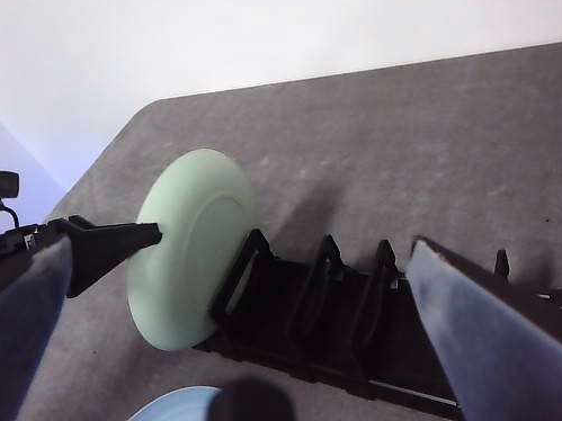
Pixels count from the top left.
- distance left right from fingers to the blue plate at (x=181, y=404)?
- That's 6 centimeters to the left.
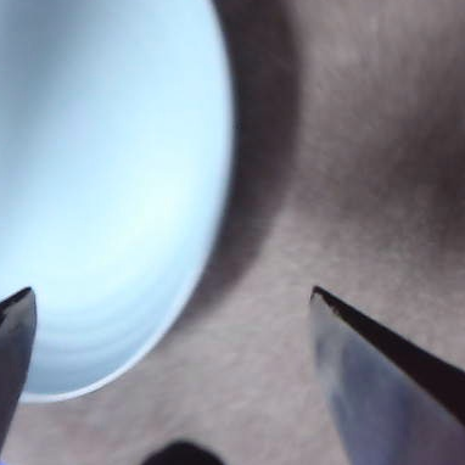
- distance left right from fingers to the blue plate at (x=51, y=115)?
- That's 5 centimeters to the left.
